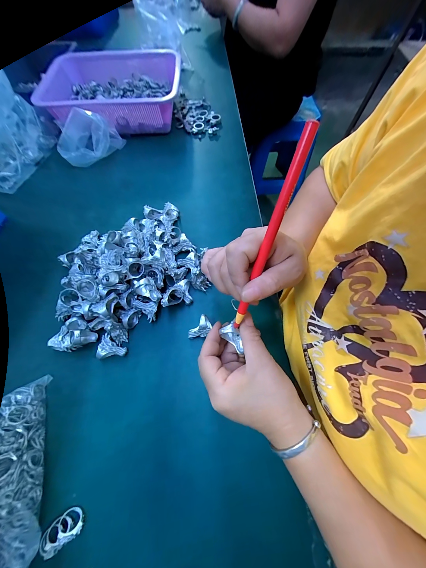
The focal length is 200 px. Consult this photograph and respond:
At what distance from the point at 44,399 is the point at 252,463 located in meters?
0.275

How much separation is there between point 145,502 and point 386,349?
29.2 centimetres

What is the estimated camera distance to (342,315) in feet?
0.600

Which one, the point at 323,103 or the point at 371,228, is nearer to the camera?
the point at 371,228

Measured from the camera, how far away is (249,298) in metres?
0.167

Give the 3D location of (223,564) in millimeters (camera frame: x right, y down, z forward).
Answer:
(11, 284, 201)

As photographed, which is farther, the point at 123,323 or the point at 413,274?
the point at 123,323

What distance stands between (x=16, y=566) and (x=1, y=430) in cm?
12.0

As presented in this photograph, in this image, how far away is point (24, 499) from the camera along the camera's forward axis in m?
0.201

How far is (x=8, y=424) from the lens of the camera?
217 mm

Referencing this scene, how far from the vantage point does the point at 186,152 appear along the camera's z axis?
1.446 ft

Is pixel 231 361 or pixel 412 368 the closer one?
pixel 412 368

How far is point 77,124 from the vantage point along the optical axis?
395 mm

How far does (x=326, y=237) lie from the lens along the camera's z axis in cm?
20.0

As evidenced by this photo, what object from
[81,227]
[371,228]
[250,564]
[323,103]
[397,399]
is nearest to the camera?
[397,399]

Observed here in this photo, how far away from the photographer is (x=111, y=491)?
22.6 centimetres

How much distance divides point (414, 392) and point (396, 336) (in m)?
0.036

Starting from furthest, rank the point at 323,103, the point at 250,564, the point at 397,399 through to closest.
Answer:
the point at 323,103 > the point at 250,564 > the point at 397,399

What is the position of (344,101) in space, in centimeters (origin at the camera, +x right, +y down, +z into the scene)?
(86.4, -120.3, 130.8)

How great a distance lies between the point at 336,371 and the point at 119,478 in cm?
26.8

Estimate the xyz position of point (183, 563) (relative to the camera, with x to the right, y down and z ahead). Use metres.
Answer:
(-0.030, 0.283, 0.201)

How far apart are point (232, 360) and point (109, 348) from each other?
0.556ft

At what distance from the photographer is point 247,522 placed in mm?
214
